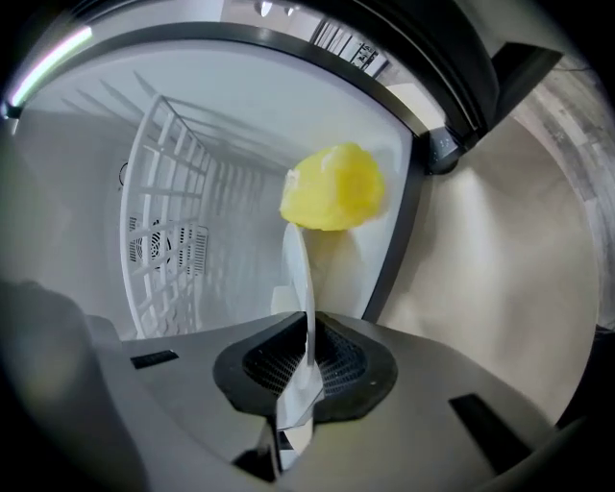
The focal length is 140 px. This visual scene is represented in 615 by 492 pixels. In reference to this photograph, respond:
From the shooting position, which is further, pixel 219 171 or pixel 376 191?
pixel 219 171

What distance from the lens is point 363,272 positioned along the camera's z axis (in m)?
0.09

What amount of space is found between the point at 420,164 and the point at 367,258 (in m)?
0.08

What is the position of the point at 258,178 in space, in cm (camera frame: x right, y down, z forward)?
(-8.8, -11.1, 22.9)

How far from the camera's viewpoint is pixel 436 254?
9.0 cm

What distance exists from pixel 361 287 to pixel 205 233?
26.5cm

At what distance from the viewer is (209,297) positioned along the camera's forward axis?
0.829 ft

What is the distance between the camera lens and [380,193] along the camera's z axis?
2.65 inches

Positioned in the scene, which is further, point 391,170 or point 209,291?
point 209,291

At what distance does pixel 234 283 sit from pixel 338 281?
0.766ft

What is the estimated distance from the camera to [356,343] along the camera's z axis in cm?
6.3

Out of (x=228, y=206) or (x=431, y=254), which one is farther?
(x=228, y=206)

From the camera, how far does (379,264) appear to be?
0.285 feet

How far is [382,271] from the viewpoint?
0.291 feet

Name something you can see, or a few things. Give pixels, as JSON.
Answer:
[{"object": "white plate", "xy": [300, 280]}, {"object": "white wire shelf", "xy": [173, 222]}]

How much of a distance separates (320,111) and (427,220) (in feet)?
0.37

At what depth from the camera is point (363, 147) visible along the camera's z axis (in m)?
0.09

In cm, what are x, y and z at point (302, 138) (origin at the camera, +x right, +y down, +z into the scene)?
(-0.6, -8.6, 10.5)
